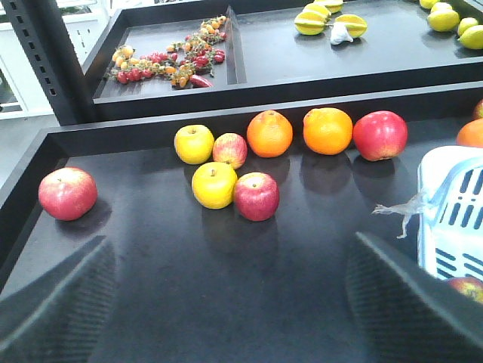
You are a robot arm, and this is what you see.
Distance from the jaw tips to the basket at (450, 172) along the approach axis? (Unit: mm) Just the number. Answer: 241
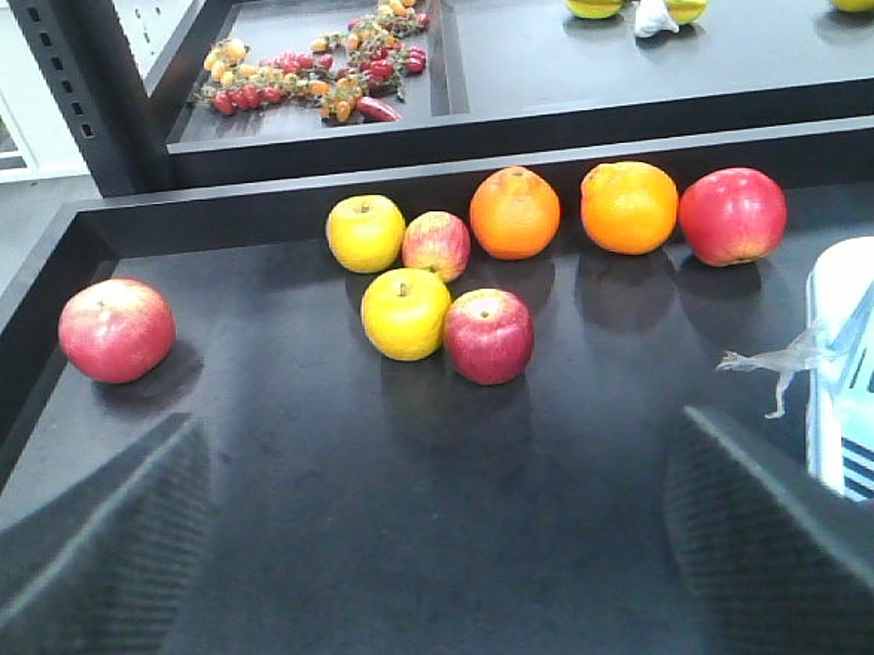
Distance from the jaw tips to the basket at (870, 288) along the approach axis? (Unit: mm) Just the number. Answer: 242
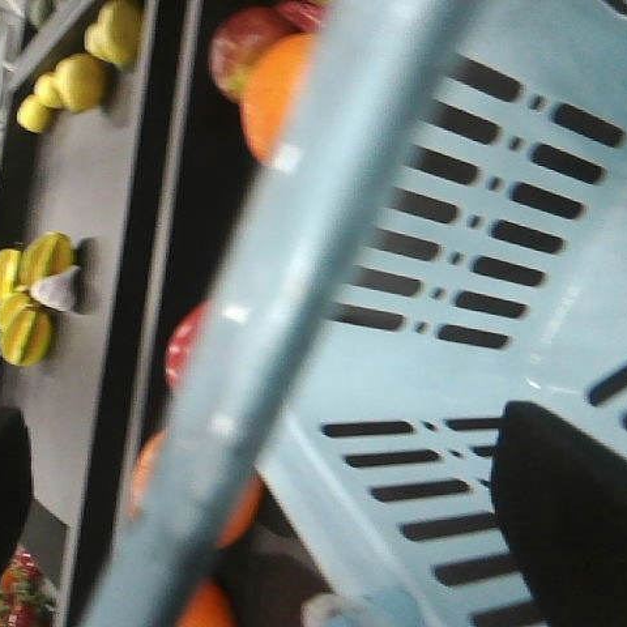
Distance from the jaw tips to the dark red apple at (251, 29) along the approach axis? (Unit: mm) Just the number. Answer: 418
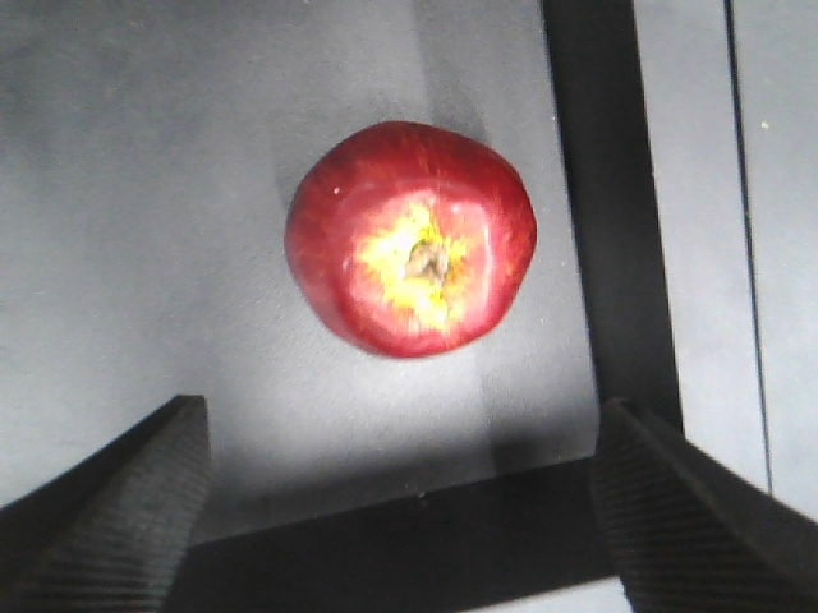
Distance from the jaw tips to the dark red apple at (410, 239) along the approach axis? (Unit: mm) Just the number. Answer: 59
